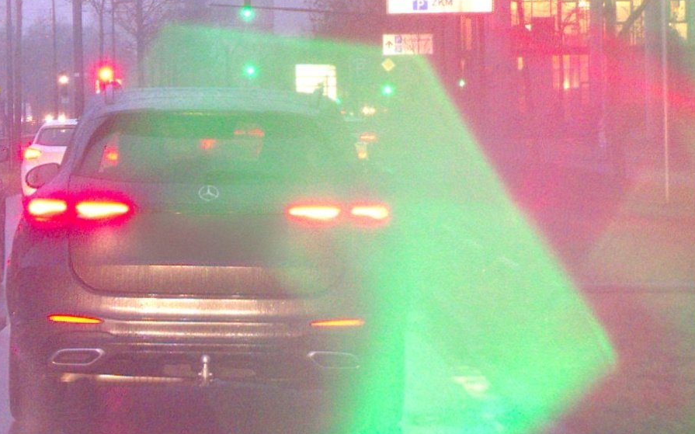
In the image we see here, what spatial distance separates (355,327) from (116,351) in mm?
1039

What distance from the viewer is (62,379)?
11.4 metres

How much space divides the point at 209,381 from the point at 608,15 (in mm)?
37958

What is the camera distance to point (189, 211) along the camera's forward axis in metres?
11.5

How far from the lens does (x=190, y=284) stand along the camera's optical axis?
11.5 m

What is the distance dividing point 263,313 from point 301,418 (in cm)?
48

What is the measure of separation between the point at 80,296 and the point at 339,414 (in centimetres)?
123

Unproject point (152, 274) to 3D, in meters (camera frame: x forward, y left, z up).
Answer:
(11.54, 0.85, -0.25)

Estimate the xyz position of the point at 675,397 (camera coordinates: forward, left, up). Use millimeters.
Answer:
(13537, -1659, -903)

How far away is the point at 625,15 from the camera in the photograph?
48896mm

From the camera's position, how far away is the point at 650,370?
586 inches

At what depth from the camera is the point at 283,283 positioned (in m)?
11.5

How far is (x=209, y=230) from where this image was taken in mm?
11549

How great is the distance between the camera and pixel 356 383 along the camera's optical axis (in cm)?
1152

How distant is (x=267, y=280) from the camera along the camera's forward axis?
1155 centimetres

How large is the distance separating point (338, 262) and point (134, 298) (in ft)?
2.95

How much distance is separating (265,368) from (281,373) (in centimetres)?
8

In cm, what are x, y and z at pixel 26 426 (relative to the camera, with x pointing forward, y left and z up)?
(1149, 139, -90)
